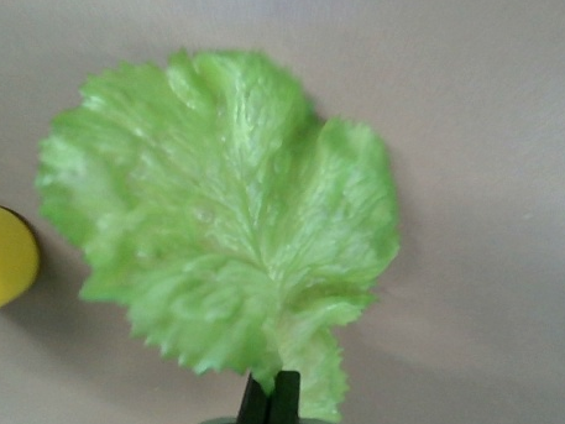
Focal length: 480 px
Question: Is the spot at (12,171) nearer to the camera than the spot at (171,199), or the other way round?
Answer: The spot at (171,199).

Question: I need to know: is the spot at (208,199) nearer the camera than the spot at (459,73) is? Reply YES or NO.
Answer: YES.

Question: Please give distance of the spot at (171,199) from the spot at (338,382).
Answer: 85 mm.

